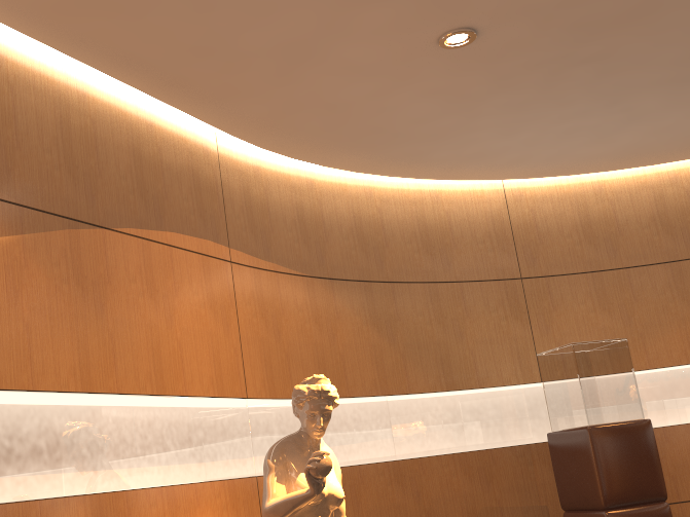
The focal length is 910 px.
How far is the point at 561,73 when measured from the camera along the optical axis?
496 centimetres

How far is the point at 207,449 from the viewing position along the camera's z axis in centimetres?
434

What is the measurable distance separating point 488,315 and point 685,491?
1793 mm

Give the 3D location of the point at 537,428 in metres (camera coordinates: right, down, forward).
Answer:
(1.31, 1.16, 6.34)

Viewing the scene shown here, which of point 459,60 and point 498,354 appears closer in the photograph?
point 459,60

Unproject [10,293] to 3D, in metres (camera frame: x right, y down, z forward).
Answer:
(-1.28, 0.13, 3.40)

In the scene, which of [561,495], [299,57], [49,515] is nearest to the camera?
[49,515]

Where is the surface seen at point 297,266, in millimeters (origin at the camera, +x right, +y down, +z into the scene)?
(-287, 50, 5504)

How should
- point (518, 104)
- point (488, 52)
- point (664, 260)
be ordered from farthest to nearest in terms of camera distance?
point (664, 260), point (518, 104), point (488, 52)

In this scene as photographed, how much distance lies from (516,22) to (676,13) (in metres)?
0.80

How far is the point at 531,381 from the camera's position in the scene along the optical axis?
21.1ft

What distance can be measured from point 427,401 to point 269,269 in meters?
1.49

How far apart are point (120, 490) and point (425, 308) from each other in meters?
2.95

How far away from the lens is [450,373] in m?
6.16

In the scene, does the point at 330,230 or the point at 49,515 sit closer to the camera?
the point at 49,515

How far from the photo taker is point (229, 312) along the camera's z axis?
4.80 meters

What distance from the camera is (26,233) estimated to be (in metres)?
3.55

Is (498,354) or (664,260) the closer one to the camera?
(498,354)

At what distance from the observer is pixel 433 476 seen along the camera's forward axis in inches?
230

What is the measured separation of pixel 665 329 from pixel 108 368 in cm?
438

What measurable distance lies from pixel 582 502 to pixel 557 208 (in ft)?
7.34

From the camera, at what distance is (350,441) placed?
5465 millimetres

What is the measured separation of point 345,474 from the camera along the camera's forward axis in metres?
5.35
